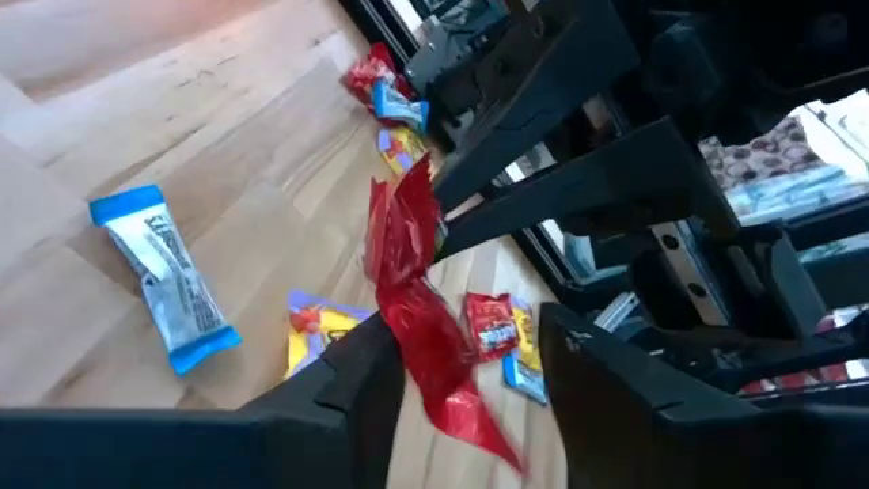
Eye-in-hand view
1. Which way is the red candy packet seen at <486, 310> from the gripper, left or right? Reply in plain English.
That's right.
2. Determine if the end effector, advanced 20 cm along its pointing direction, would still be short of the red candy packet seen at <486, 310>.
Yes
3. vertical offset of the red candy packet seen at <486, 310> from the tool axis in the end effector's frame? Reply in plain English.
You'd move 16.2 cm down.
